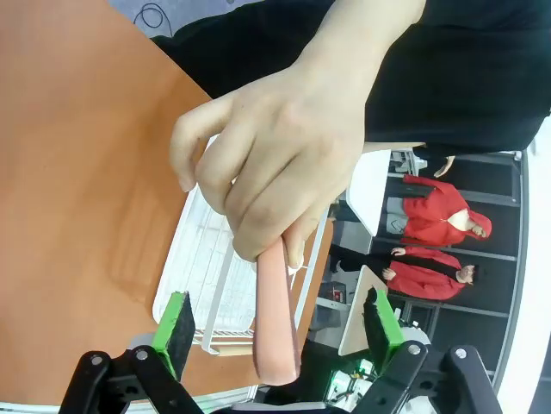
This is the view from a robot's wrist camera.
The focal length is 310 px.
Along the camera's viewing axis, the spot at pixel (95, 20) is 33.1 cm out.
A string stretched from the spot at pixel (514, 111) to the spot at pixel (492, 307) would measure 452.4 cm.
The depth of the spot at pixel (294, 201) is 19.1 cm.
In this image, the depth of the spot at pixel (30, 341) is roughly 30.2 cm.
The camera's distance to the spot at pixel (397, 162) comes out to 432.5 cm.
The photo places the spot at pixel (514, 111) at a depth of 39.4 cm.
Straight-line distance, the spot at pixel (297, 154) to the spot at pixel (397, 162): 456.5 cm.
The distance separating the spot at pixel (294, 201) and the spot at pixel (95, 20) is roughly 40.1 cm.
